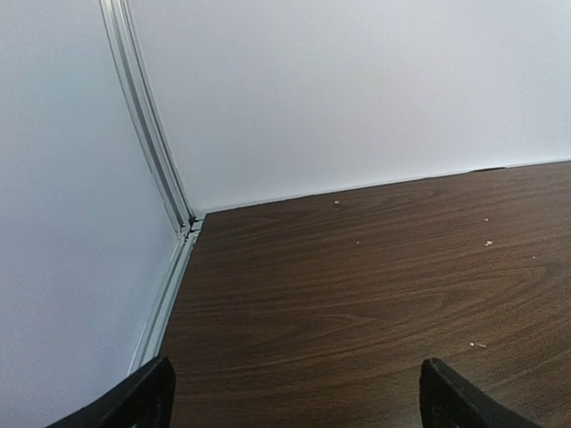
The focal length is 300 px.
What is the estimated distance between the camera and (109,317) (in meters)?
0.255

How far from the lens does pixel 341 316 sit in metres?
0.257

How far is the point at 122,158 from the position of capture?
344 mm

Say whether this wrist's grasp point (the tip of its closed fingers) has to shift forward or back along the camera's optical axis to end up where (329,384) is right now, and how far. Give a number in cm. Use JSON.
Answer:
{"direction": "forward", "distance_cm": 11.0}

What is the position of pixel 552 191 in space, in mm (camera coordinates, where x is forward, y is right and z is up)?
(346, 404, 49)

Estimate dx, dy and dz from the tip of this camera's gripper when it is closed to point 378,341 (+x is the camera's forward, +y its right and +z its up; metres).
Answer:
(0.133, 0.069, -0.044)

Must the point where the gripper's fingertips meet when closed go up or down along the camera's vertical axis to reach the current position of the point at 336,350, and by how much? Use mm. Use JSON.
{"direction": "down", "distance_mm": 51}

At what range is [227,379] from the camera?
0.720ft

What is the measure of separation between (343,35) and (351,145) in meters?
0.166

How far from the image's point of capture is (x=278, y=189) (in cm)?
47.1

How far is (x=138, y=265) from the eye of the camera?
0.340 metres

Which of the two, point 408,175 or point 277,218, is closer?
point 277,218

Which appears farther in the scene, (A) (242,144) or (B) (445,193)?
(A) (242,144)

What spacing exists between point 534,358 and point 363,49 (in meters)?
0.416

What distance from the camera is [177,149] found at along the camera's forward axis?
44.1 cm

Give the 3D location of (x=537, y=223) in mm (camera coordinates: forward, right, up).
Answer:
(298, 313, 0)

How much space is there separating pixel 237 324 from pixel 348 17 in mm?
411

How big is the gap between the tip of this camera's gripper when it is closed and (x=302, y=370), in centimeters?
14.0

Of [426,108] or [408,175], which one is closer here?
[426,108]

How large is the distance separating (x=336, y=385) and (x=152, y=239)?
1.021 ft

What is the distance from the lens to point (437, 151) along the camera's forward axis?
0.436m

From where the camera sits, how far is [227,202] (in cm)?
48.6

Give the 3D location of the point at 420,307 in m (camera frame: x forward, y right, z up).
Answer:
(0.245, 0.114, -0.075)

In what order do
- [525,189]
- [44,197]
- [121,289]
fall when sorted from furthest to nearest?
[525,189] > [121,289] > [44,197]

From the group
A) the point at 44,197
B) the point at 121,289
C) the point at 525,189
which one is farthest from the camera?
the point at 525,189

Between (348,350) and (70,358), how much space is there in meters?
0.233

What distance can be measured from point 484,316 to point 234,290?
24.8 cm
